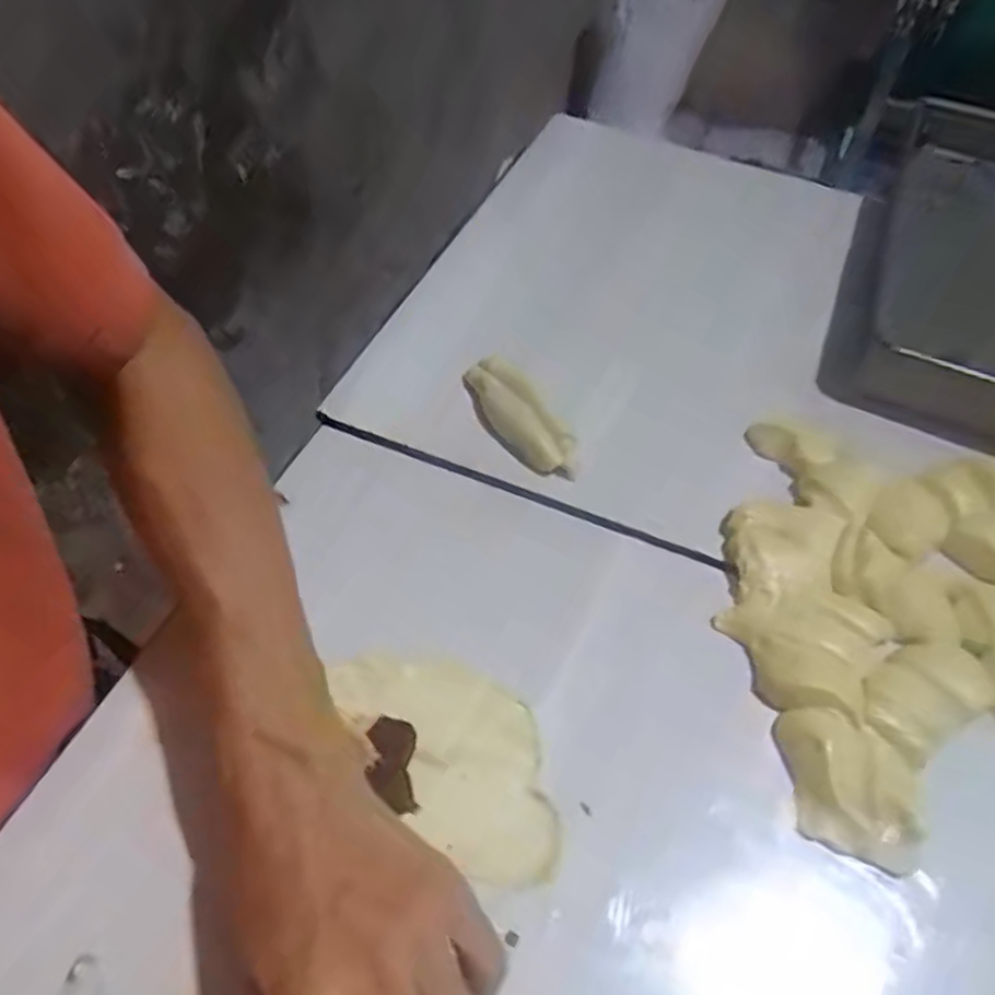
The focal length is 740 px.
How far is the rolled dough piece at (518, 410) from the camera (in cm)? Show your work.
Opposite edges: (475, 363), (569, 480)
True span ≈ 10.0 cm
Span in pixels = √((569 − 475)² + (480 − 363)²) = 150 px
Distance from the camera = focal length × true span ÷ span in pixels = 740 × 10.0 ÷ 150 = 49.3 cm
